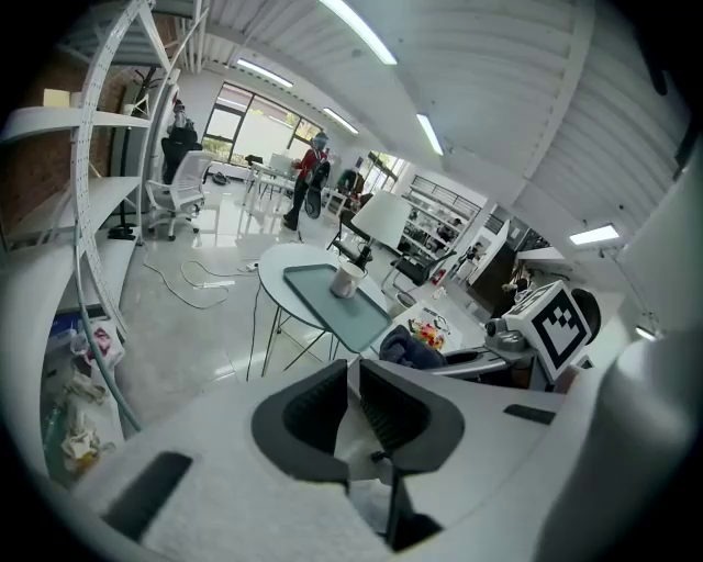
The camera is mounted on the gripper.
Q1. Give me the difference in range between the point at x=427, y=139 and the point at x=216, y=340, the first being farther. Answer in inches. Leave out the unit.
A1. 76.9

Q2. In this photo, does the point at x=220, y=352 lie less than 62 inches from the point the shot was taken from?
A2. Yes.

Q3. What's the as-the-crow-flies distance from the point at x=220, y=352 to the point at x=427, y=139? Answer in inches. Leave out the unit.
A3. 180.1

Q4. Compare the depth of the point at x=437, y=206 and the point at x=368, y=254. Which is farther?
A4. point at x=437, y=206

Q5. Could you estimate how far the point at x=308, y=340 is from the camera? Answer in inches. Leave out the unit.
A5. 43.5

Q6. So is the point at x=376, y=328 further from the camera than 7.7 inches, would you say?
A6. Yes.

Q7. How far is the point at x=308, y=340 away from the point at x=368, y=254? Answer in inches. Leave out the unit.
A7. 30.4

